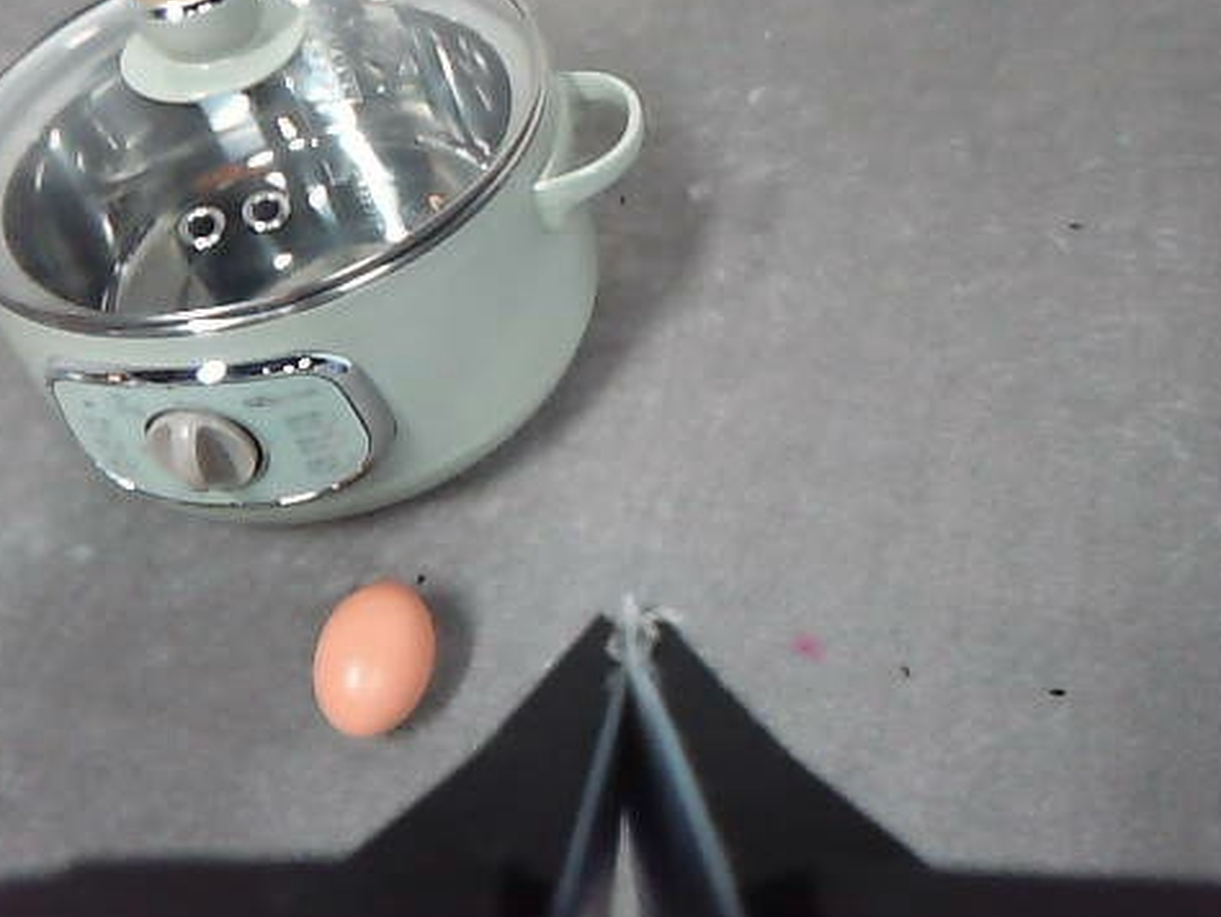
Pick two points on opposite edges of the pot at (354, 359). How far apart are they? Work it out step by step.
Physical size ≈ 22.5 cm
Opposite edges: (50, 400), (544, 46)
Size in the image = √((544 - 50)² + (400 - 46)²) = 608 px
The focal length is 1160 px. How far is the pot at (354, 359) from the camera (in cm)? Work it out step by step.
Depth = focal length × physical size / size in the image = 1160 × 22.5 / 608 = 42.9 cm
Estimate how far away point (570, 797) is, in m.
0.088
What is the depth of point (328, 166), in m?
0.535
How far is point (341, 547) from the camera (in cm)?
48.6
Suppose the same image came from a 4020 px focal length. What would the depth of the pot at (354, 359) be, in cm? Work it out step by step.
Depth = focal length × physical size / size in the image = 4020 × 22.5 / 608 = 148.8 cm
